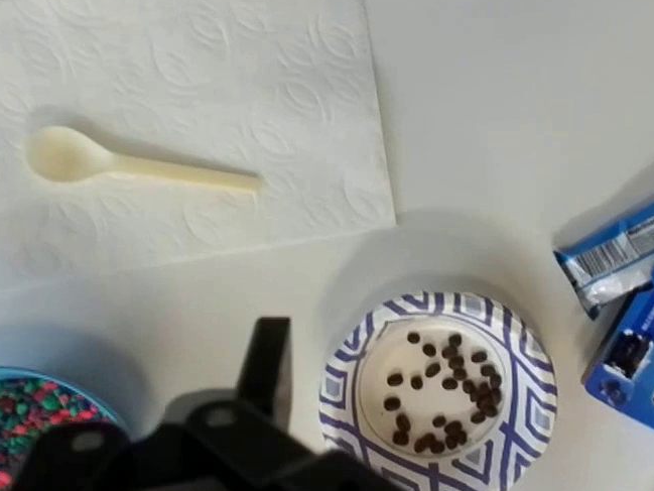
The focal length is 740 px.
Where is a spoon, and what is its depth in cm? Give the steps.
Location: (152, 170)
Opposite edges: (26, 150), (251, 173)
Size in pixels = √((251 − 26)² + (173 − 150)²) = 226 px
Real size ≈ 14.5 cm
Depth = focal length × real size ÷ size in pixels = 740 × 14.5 ÷ 226 = 47.5 cm
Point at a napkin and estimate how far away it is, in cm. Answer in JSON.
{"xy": [140, 57], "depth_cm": 47.1}
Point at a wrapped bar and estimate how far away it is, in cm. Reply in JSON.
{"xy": [631, 249], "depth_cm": 46.1}
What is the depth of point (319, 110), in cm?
47.4
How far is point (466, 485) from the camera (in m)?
0.49
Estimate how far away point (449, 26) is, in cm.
46.6
